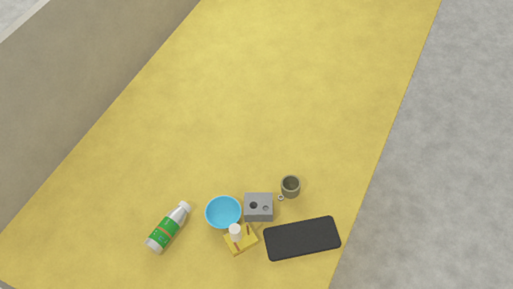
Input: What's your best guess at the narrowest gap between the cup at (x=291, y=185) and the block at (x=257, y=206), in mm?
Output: 25
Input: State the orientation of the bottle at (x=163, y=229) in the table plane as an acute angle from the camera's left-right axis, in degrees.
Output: 57
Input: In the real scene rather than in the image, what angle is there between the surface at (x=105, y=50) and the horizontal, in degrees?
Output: 90
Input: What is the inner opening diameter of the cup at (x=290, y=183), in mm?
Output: 38
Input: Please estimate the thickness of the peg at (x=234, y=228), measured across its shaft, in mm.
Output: 25
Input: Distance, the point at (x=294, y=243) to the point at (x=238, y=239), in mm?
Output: 121
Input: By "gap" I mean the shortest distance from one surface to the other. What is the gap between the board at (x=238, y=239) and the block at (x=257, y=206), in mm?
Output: 8
